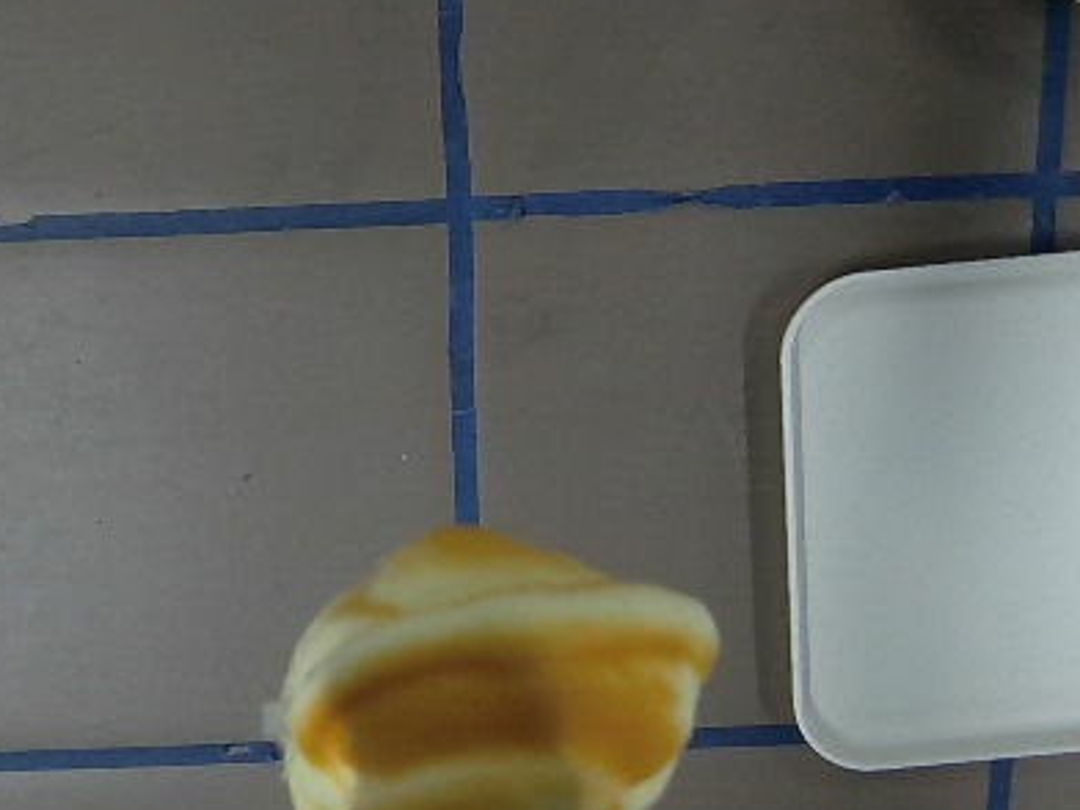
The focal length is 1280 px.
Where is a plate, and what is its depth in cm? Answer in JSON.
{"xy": [1026, 436], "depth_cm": 53.9}
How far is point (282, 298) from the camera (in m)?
0.53
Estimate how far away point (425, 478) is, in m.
0.55
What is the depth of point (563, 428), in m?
0.54
